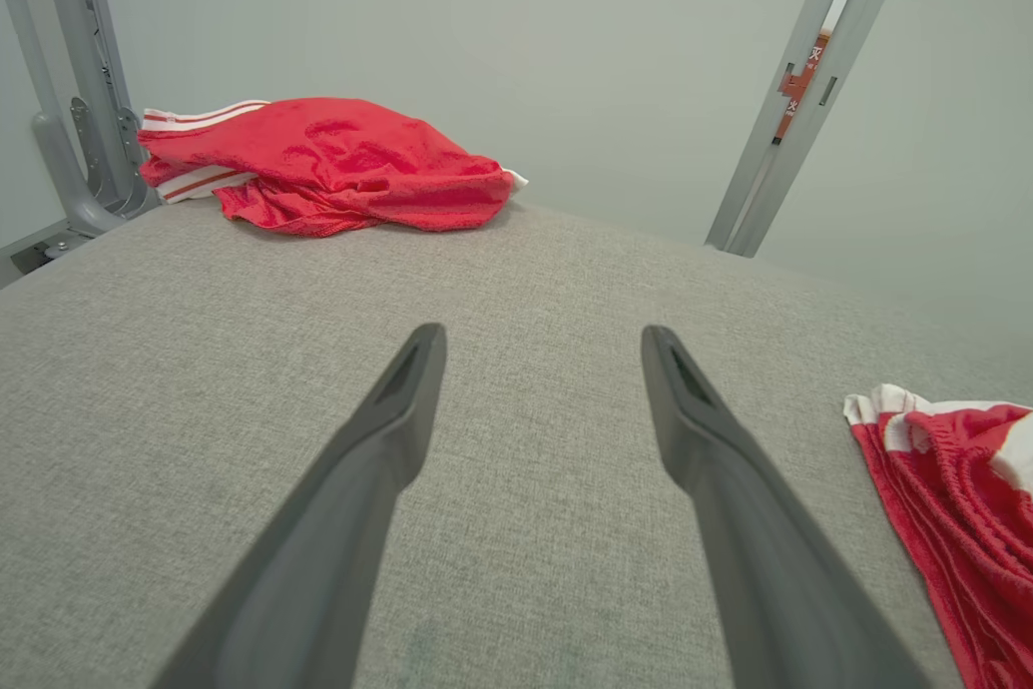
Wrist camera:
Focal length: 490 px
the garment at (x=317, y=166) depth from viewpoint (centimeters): 36
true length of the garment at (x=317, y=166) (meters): 0.27
